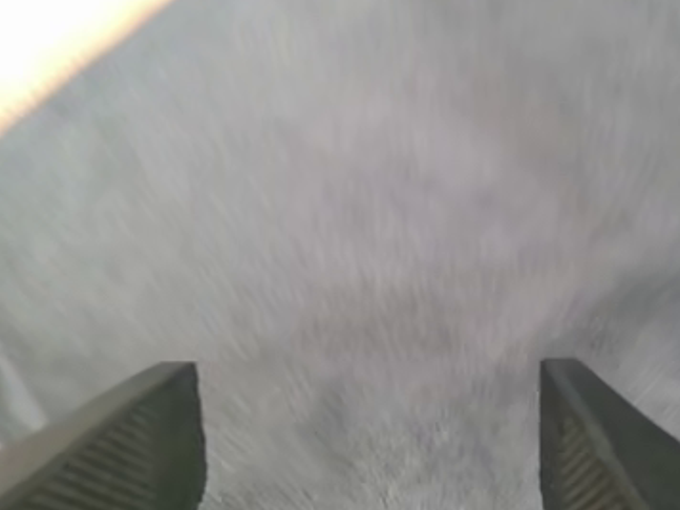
please estimate depth for point 434,251
Round it. Answer: 0.20 metres
How far into the scene is point 461,94, counting from the camera? Round it. Answer: 0.21 metres
Report the depth value at point 486,463. Round it. Answer: 0.19 metres
How much is the distance from point 503,381 to point 161,77? Round it. Answer: 0.13 metres
does point 371,142 exceed 0.1 metres in distance from the camera
True or false? Answer: true
